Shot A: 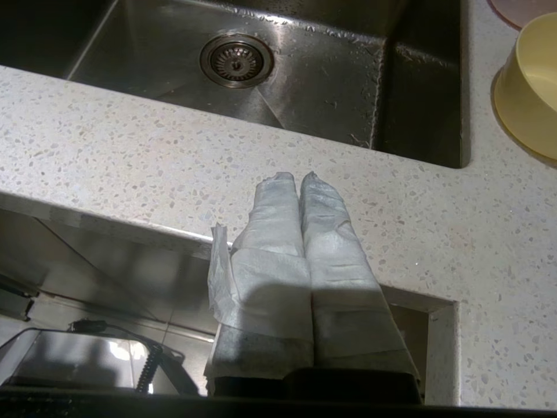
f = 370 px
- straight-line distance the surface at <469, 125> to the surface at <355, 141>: 9.9 in
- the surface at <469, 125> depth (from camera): 11.8 in
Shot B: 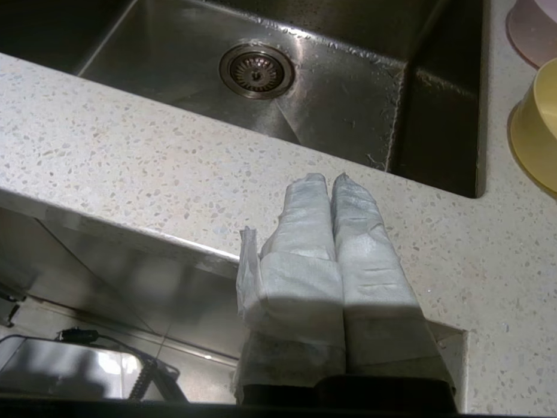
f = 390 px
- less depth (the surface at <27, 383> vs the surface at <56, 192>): the surface at <56, 192>
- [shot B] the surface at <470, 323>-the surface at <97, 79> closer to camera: the surface at <470, 323>
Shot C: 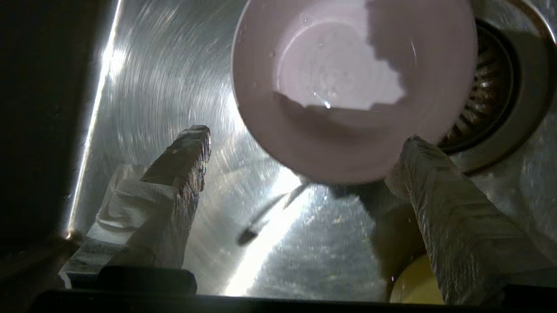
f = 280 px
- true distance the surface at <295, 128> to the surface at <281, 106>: 0.7 in
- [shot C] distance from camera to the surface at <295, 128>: 7.2 in
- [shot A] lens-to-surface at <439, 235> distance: 10.0 in
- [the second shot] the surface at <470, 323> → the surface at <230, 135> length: 8.0 in
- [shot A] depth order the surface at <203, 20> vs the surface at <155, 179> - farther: the surface at <203, 20>
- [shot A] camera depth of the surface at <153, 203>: 9.6 in
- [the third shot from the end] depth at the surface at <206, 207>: 9.7 in
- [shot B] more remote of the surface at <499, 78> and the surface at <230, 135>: the surface at <499, 78>
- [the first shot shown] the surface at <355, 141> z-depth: 21.5 in
